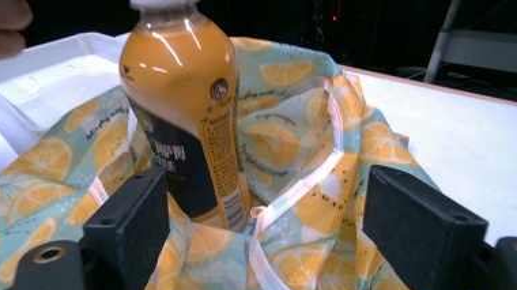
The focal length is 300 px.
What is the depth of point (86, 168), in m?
0.204
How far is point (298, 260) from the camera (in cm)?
13.3
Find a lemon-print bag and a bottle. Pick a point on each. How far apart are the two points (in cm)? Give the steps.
Lemon-print bag: pixel (297, 271), depth: about 13.1 cm
Bottle: pixel (177, 66), depth: about 12.7 cm
Offset in the image plane: about 10.4 cm
Depth offset = 13.1 - 12.7 = 0.4 cm
Total distance = sqrt(offset in the image plane^2 + depth offset^2) = sqrt(10.4^2 + 0.4^2) = 10.4 cm
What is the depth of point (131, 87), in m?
0.136
